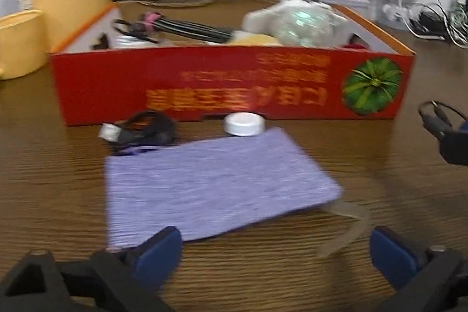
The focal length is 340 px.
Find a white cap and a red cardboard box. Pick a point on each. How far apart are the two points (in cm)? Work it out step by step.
White cap: at (239, 124), depth ≈ 27.2 cm
Red cardboard box: at (188, 83), depth ≈ 27.1 cm
Offset across the image ≈ 5.5 cm
Depth offset = 27.2 - 27.1 = 0.1 cm
Distance = √(offset across the image² + depth offset²) = √(5.5² + 0.1²) = 5.5 cm
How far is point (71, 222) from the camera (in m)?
0.184
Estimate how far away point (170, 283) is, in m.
0.160
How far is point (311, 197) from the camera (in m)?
0.207
